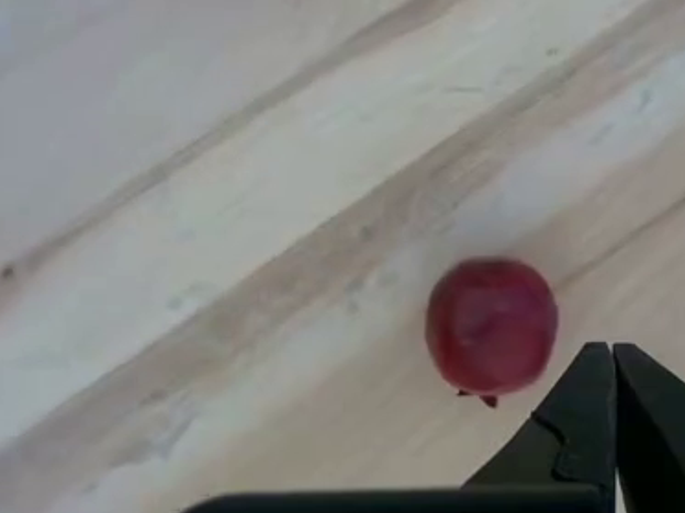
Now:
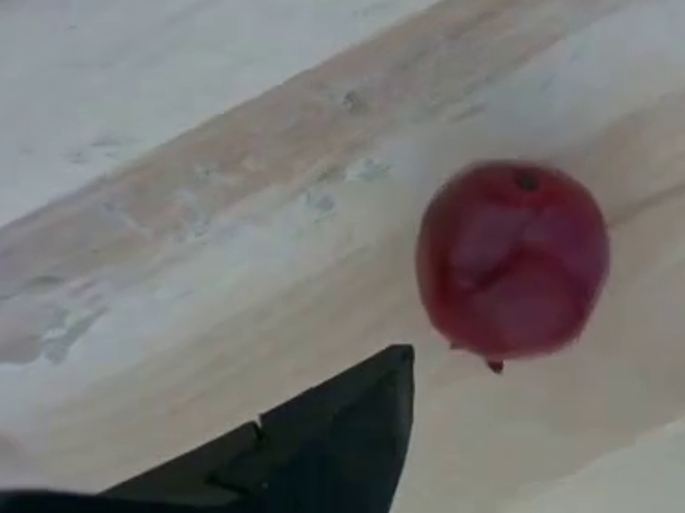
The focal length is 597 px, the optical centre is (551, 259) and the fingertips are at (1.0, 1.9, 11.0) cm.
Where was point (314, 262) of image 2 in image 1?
[351, 350]
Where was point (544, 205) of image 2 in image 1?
[506, 284]
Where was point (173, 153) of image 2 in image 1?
[244, 288]
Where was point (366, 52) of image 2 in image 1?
[371, 198]
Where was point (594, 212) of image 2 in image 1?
[541, 283]
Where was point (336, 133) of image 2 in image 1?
[357, 256]
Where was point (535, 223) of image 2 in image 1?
[503, 296]
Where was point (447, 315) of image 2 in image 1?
[453, 370]
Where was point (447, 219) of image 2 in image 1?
[445, 303]
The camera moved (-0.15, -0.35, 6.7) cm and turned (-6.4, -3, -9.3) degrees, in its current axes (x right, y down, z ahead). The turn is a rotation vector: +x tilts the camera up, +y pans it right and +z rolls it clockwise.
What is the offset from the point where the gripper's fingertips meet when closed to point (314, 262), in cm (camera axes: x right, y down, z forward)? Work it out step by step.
In image 1: (351, 350)
Lens distortion: small
Corrected for the turn = (351, 350) rotated by (6.4, 3, 9.3) degrees = (380, 252)
Parallax in x = 380 - 314 = 66 px
Pixels from centre = 380 - 551 = -171 px
Depth = (focal length * move right - pixels from centre * move ahead) / parallax = (597 * (-0.15) - (-171) * 6.7) / 66 = (-89.55 - (-1145.7)) / 66 = 1056.15 / 66 = 16.0 cm
Right of the camera = (x - centre x) * depth / focal length = (314 - 551) * 16.0 / 597 = -6.4 cm
Down from the camera = (y - centre y) * depth / focal length = (262 - 259) * 16.0 / 597 = 0.1 cm
Offset = (right, down, depth) - fingertips = (-6.4, 0.1, 16.0) - (1.0, 1.9, 11.0) = (-7.4, -1.8, 5.0) cm
Between the fingers? no
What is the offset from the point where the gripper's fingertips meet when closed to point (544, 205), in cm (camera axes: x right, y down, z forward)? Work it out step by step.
In image 1: (506, 284)
Lens distortion: small
Corrected for the turn = (506, 284) rotated by (6.4, 3, 9.3) degrees = (539, 212)
Parallax in y = 212 - 205 = 7 px, too small to triangulate
Depth by eye: about 13.1 cm
Right of the camera = (x - centre x) * depth / focal length = (544 - 551) * 13.1 / 597 = -0.2 cm
Down from the camera = (y - centre y) * depth / focal length = (205 - 259) * 13.1 / 597 = -1.2 cm
Offset = (right, down, depth) - fingertips = (-0.2, -1.2, 13.1) - (1.0, 1.9, 11.0) = (-1.2, -3.1, 2.1) cm
Between the fingers? no
